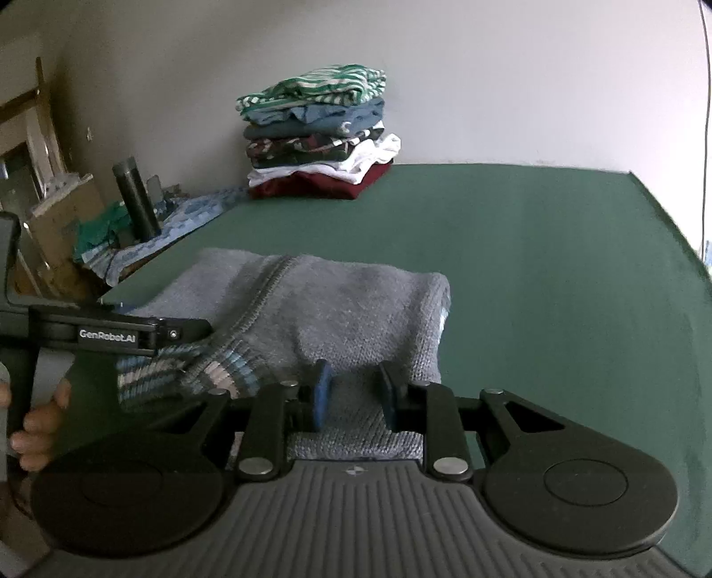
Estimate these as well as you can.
Operator: I need to know: is the spot at pixel 403,228 nearer the camera than the spot at pixel 216,193 is? Write 1 for yes and 0 for no.
Robot: 1
Operator: What's the range from the camera to the spot at pixel 258,380 in cm? A rough figure will do.
Robot: 15 cm
Operator: Going by depth from the camera, is the spot at pixel 374,193 the nearer one relative to the spot at pixel 219,112? Write 1 for yes and 0 for no.
Robot: 1
